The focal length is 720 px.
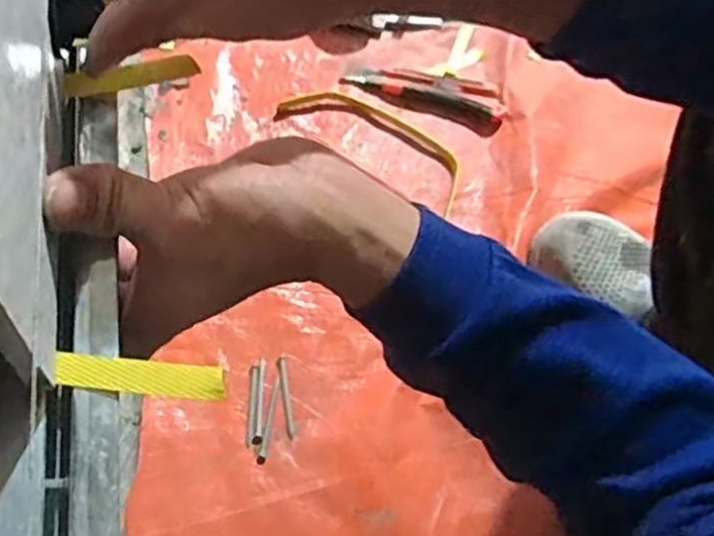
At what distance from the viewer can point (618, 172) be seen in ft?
2.672

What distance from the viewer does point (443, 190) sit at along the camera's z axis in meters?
0.790

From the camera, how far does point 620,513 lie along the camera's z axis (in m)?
0.324

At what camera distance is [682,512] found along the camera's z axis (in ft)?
1.031

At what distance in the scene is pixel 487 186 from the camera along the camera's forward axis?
785 millimetres

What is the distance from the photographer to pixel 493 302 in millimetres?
303

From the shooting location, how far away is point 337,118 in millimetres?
795

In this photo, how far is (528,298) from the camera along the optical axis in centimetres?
30.8

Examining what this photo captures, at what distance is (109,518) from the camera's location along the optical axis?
0.720 ft

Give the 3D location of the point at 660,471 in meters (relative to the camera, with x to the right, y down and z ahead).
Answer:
(0.121, 0.085, 0.316)

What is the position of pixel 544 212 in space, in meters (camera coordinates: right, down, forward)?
(0.176, -0.050, 0.771)

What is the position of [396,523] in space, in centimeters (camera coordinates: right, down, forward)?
(3.3, 21.9, 61.4)

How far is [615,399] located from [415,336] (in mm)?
84

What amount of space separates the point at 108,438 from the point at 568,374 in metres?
0.185

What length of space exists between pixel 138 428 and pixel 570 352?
0.416 meters
